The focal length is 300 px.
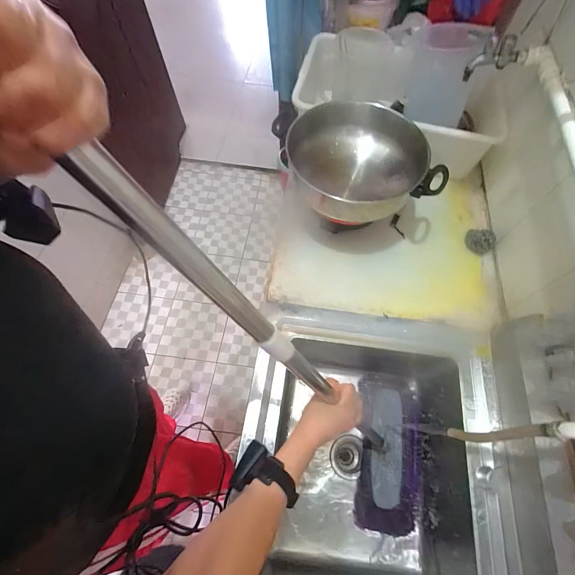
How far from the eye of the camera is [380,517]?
71.5 centimetres

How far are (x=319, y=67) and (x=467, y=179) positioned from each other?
0.57 metres

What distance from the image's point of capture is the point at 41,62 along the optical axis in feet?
0.47

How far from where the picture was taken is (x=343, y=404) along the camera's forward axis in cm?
47.0

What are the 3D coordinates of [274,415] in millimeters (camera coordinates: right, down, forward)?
(-28, 288, 656)

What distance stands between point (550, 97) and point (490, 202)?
0.27 metres

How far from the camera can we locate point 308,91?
1.09m

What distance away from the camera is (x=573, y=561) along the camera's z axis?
42.1cm

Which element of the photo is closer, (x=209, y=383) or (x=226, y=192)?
(x=209, y=383)

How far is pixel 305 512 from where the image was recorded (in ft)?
2.44

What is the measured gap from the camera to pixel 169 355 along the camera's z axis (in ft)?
4.76

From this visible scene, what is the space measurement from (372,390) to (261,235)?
1.17m

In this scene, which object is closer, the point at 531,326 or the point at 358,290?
the point at 531,326

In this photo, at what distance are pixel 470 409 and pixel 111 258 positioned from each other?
1.78 meters

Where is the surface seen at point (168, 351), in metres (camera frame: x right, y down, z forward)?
(-0.569, 0.311, 1.459)

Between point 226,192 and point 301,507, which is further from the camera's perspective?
point 226,192

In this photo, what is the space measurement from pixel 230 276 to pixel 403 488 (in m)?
1.30

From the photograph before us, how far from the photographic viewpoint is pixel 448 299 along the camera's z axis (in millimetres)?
748

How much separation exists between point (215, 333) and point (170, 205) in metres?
0.91

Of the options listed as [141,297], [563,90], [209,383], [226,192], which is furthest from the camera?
[226,192]

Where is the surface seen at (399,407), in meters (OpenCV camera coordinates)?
(0.334, 0.359, 0.853)

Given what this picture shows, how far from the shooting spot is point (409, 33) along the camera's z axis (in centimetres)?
104.6

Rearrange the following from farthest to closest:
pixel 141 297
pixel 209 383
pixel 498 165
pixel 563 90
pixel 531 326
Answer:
pixel 141 297, pixel 209 383, pixel 498 165, pixel 563 90, pixel 531 326
